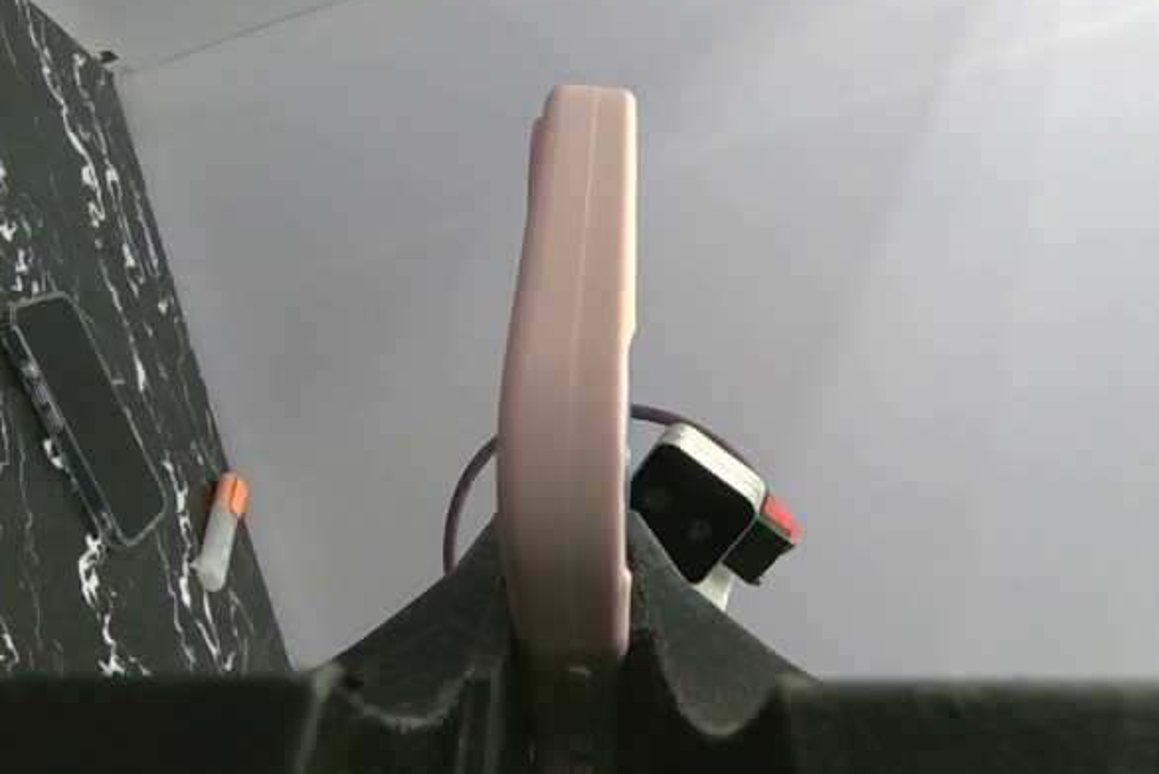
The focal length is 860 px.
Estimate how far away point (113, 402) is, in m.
0.54
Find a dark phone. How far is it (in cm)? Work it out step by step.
Pixel: (38, 323)
Endpoints: (27, 299), (144, 533)
Apparent size = √((144 - 27)² + (533 - 299)²) = 262 px
Real size ≈ 15.1 cm
Distance = focal length · real size / apparent size = 860 · 15.1 / 262 = 49.6 cm
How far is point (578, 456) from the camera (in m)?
0.09
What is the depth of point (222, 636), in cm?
59.8
